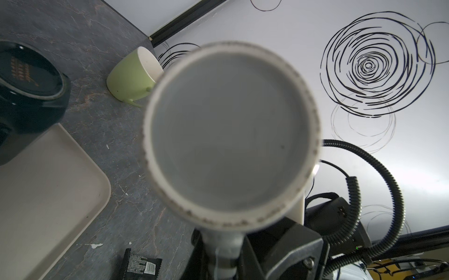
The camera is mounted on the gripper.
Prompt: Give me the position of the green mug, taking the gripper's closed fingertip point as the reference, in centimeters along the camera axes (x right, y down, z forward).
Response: -17.9, -17.4, 22.0

